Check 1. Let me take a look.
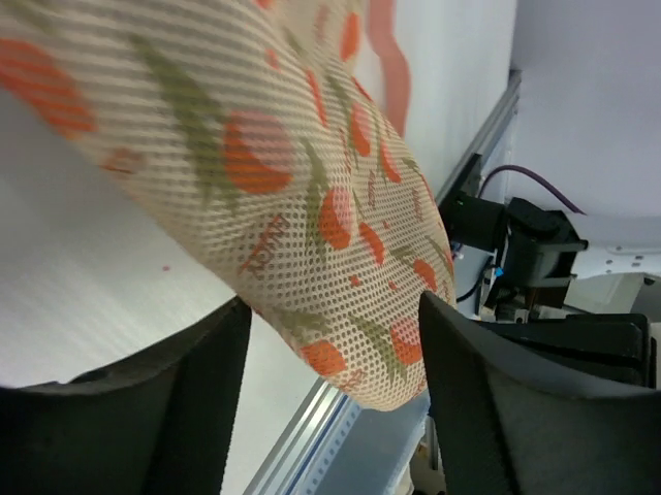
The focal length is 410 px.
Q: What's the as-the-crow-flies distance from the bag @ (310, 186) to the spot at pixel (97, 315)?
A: Estimated: 4.1 inches.
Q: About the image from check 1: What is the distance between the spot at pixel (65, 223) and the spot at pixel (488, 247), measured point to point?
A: About 17.8 inches.
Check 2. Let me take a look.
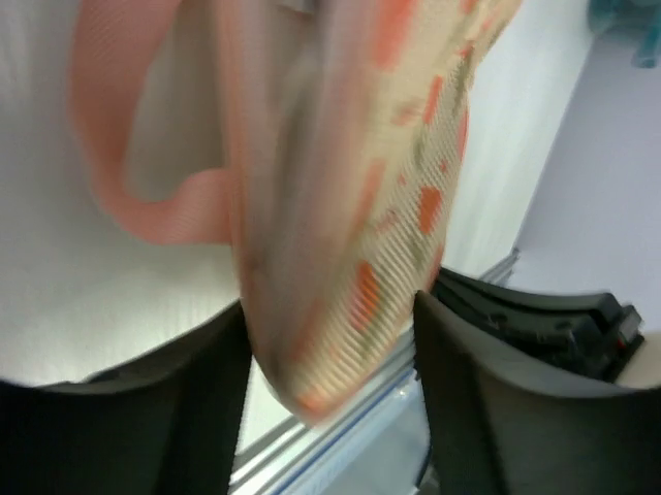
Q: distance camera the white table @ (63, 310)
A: About 5.0 inches.
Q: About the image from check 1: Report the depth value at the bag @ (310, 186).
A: Depth: 5.7 inches.
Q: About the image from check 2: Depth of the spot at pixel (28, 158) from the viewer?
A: Somewhere near 4.1 inches.
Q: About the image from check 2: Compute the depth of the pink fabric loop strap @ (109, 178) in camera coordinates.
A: It's 4.7 inches away.
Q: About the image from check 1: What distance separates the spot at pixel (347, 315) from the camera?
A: Depth: 6.1 inches.
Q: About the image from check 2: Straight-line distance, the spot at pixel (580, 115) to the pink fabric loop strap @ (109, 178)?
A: 28.9 inches
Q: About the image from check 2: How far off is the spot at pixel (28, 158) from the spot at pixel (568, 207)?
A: About 30.1 inches apart.
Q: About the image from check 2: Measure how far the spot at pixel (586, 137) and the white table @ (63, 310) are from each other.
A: About 29.6 inches apart.
